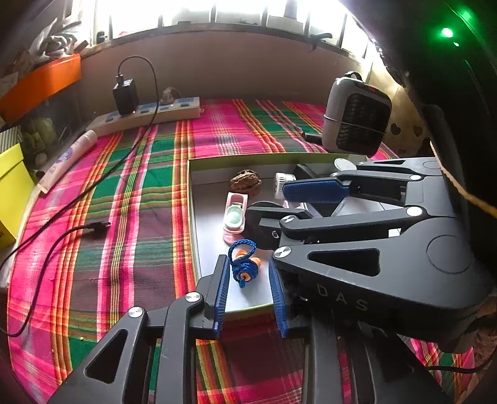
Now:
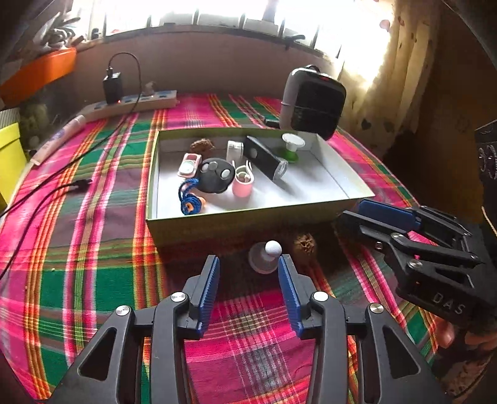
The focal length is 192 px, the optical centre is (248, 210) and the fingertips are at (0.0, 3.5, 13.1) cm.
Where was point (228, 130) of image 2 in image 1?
[274, 157]
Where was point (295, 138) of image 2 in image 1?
[348, 165]
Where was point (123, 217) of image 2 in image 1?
[157, 282]
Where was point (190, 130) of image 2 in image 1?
[229, 158]
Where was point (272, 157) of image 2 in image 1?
[330, 195]
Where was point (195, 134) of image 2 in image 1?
[235, 162]
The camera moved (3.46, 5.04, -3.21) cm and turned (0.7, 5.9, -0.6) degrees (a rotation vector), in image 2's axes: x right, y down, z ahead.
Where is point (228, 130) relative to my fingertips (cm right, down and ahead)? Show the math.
Match in image 1: (274, 157)
Lens distortion: too large to triangulate
Depth by eye ≈ 23.7 cm
Right of the camera ≈ -2.7 cm
Down from the camera ≈ -10.6 cm
Offset = (right, down, depth) − fingertips = (-2.7, -10.6, 23.7) − (0.0, 3.5, 13.1) = (-2.7, -14.1, 10.6) cm
Between the fingers? no
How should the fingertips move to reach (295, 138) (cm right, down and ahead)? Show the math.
Match in image 1: (348, 165)
Lens distortion: large, but it mostly cancels out here
With the camera's turn undone = (348, 165) rotated by (-0.7, -5.9, 0.6) degrees = (324, 170)
Shift in y = 170 − 138 = 32 px
Pixels from centre = 170 − 210 = -40 px
Depth = (focal length × move down − pixels from centre × move ahead) ÷ shift = (192 × 5.04 − (-40) × (-3.21)) ÷ 32 = (967.68 − 128.4) ÷ 32 = 839.28 ÷ 32 = 26.2 cm
Right of the camera ≈ 6.9 cm
Down from the camera ≈ -10.6 cm
Offset = (right, down, depth) − fingertips = (6.9, -10.6, 26.2) − (0.0, 3.5, 13.1) = (6.9, -14.1, 13.1) cm
Between the fingers? no
